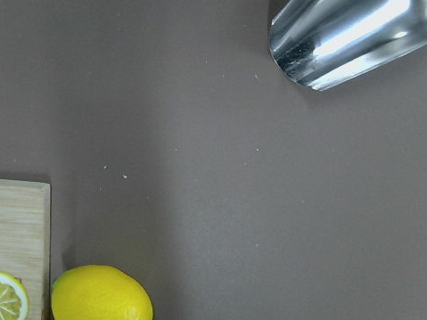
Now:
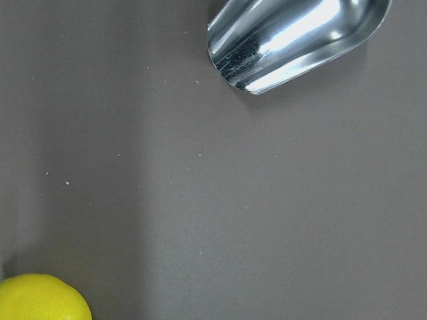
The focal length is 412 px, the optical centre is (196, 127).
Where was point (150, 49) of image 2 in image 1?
[208, 43]
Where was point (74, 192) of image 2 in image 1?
[131, 185]
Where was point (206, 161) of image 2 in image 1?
[263, 156]
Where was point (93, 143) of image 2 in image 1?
[150, 137]
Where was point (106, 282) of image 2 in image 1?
[163, 272]
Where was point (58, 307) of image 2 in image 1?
[123, 298]
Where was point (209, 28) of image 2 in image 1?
[272, 24]
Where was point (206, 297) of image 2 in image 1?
[261, 287]
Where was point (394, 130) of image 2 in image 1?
out of view
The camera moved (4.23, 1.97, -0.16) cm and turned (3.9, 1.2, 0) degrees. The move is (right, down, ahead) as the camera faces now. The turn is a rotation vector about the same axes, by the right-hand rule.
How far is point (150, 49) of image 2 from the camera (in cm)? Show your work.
Same point in image 1: (208, 43)
Lens distortion: small
Corrected for the turn = (208, 43) rotated by (-3.9, -1.2, 0) degrees = (199, 72)
Parallax in x = 199 − 150 = 49 px
Pixels from centre = 199 − 196 = 3 px
Depth = (focal length × move right − pixels from centre × move ahead) / parallax = (412 × 4.23 − 3 × (-0.16)) / 49 = (1742.76 − (-0.48)) / 49 = 1743.24 / 49 = 35.6 cm
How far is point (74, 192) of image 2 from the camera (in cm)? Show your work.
Same point in image 1: (131, 185)
Lens distortion: small
Corrected for the turn = (131, 185) rotated by (-3.9, -1.2, 0) degrees = (121, 214)
Parallax in x = 121 − 74 = 47 px
Pixels from centre = 121 − 196 = -75 px
Depth = (focal length × move right − pixels from centre × move ahead) / parallax = (412 × 4.23 − (-75) × (-0.16)) / 47 = (1742.76 − 12) / 47 = 1730.76 / 47 = 36.8 cm
